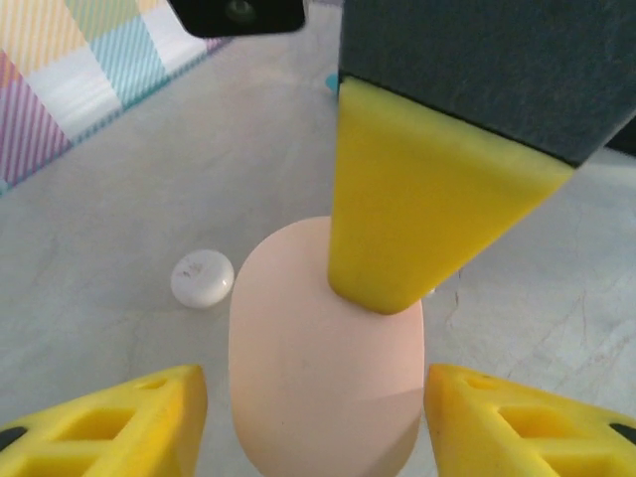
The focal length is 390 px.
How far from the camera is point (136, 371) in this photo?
0.905 ft

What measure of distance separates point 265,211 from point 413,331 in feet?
0.97

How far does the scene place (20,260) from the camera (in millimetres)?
360

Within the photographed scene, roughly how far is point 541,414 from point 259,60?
590mm

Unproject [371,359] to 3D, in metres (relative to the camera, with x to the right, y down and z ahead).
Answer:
(0.012, 0.023, 0.077)

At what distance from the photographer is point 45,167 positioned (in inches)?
17.97

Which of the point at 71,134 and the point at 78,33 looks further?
the point at 71,134

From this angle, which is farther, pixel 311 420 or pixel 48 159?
pixel 48 159

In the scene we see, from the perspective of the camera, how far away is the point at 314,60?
0.55 meters

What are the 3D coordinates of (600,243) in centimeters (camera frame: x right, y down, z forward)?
(22.3, 0.3, 29.8)

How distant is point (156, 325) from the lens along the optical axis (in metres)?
0.30

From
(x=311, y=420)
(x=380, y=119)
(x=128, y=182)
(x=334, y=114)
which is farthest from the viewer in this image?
(x=334, y=114)

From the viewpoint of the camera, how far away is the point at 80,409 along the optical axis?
0.07 meters

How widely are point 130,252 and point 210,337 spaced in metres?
0.12

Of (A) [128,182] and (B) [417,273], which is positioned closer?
(B) [417,273]

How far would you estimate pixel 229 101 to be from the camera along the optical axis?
500mm

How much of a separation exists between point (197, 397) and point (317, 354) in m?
0.03

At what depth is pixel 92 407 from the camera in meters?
0.07

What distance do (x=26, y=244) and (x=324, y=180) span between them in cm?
29.5

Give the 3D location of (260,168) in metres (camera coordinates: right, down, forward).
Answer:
(-0.053, -0.074, 0.406)

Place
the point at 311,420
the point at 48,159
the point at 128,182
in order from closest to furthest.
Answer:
the point at 311,420 < the point at 128,182 < the point at 48,159

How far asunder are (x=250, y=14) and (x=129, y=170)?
357 mm

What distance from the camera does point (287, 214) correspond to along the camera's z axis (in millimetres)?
358
